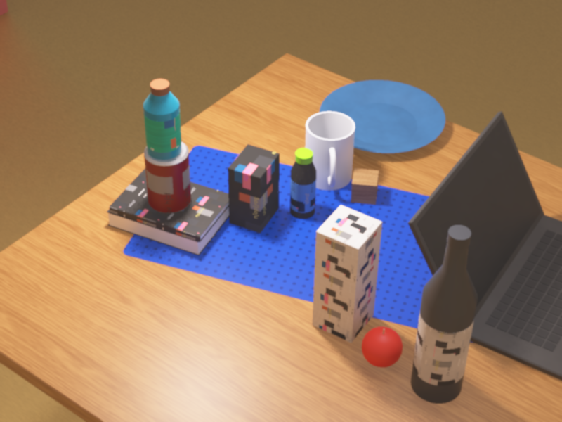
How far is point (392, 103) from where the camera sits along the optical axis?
217.6 centimetres

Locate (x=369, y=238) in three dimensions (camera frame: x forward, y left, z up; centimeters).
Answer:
(158.2, -12.9, -4.0)

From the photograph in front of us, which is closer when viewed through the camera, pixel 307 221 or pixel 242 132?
pixel 307 221

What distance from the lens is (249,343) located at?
1.682 meters

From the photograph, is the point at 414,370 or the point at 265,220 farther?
the point at 265,220

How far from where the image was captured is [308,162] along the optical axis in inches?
72.37

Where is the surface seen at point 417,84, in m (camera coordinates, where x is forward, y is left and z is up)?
(3.480, -0.437, 0.406)

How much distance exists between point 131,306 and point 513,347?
0.602 meters

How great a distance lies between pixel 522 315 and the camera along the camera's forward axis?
1.716m

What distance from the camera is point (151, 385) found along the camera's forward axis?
1.615m

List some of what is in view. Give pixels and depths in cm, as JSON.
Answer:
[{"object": "box", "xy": [253, 188], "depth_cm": 181.8}, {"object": "plate", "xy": [388, 114], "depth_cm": 214.6}]

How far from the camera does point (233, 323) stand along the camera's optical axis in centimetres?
171.5

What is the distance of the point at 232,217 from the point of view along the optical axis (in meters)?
1.884

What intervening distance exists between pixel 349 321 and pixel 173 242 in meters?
0.361

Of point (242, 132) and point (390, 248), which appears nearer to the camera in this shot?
point (390, 248)

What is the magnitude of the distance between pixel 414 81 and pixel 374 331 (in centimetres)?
197.7

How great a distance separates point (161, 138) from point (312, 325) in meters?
0.386

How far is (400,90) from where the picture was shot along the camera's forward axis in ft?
7.178
